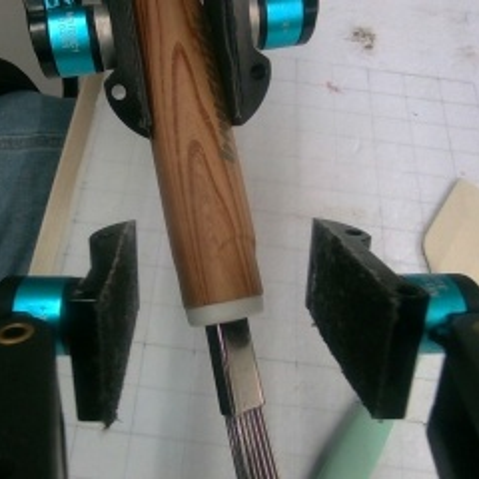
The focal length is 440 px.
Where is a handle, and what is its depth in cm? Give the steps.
Location: (196, 154)
Opposite edges: (156, 165), (237, 149)
Span in the image = sqrt((237 - 156)^2 + (165 - 149)^2) = 83 px
True span: about 1.8 cm
Depth = focal length * true span / span in the image = 440 * 1.8 / 83 = 9.5 cm
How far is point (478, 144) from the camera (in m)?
0.263
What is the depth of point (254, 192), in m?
0.242
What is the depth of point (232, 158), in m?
0.097
